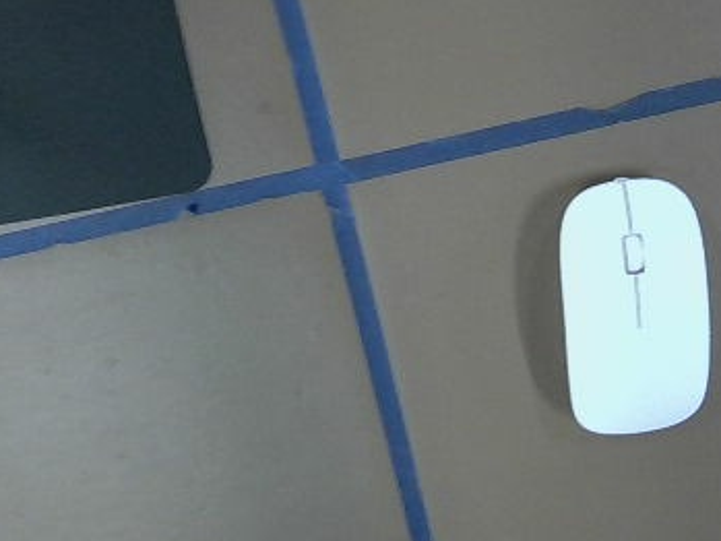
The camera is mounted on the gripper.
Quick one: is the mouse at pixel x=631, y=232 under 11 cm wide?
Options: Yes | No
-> Yes
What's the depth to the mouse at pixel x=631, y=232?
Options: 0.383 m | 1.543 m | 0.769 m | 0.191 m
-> 0.383 m
